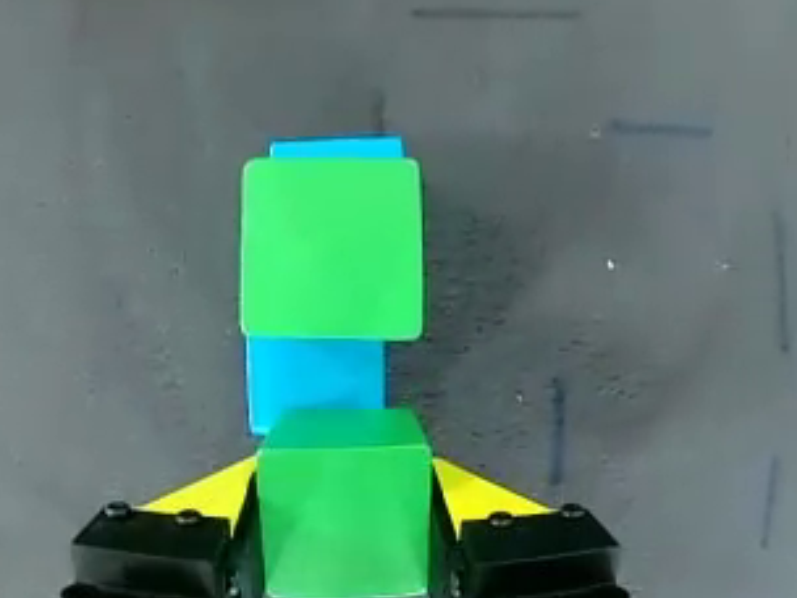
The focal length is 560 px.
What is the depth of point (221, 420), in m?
0.147
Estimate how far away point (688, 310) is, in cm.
14.1
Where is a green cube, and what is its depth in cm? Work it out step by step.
Location: (334, 229)
Edges: (242, 249), (420, 249)
Size in pixels = 420 − 242 = 178 px
Actual size ≈ 2.9 cm
Depth = focal length × actual size / size in pixels = 560 × 2.9 / 178 = 9.1 cm
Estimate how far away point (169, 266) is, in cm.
15.0
